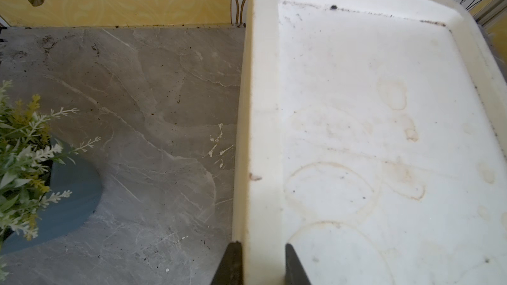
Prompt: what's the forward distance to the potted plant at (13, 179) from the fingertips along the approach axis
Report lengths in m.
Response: 0.077m or so.

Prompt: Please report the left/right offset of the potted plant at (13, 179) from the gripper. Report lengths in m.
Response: 0.197m left, more or less.

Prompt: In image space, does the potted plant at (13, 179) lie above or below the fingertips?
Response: In the image, the potted plant at (13, 179) is above the fingertips.

